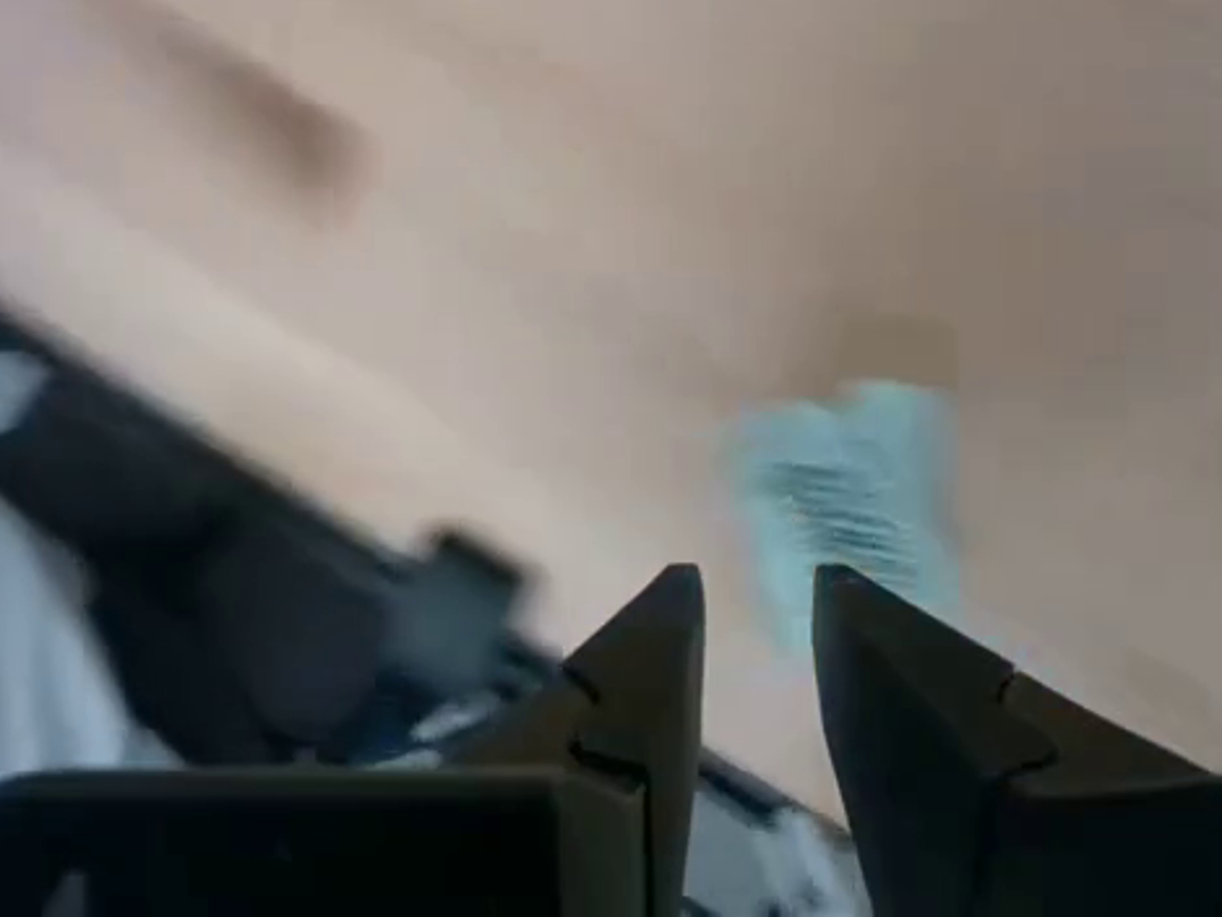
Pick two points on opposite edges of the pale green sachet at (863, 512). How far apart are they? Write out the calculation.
Real size ≈ 3.7 cm
Endpoints: (751, 541), (941, 492)
Apparent size = √((941 − 751)² + (541 − 492)²) = 196 px
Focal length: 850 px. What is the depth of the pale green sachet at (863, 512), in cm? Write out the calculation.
Distance = focal length × real size / apparent size = 850 × 3.7 / 196 = 16.0 cm
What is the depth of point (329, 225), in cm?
15.7
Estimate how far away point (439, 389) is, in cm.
17.1
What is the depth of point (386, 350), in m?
0.170
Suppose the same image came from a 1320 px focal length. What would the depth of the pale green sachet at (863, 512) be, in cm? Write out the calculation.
Distance = focal length × real size / apparent size = 1320 × 3.7 / 196 = 24.9 cm
